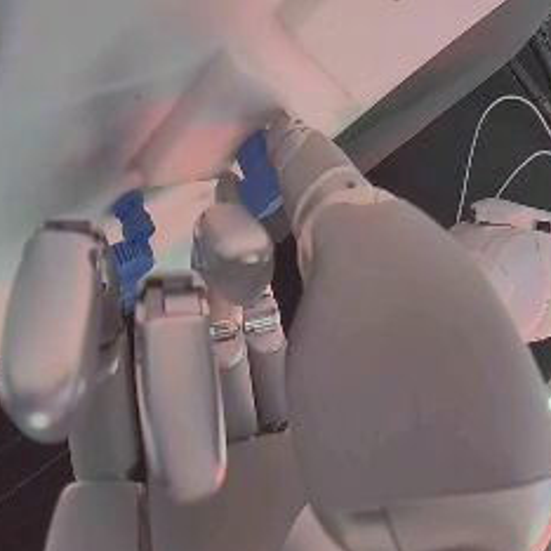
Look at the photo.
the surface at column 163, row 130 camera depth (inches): 3.9
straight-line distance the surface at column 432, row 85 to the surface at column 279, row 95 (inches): 9.4
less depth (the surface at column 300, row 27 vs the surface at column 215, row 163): surface at column 300, row 27
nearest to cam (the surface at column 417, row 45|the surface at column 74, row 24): surface at column 74, row 24
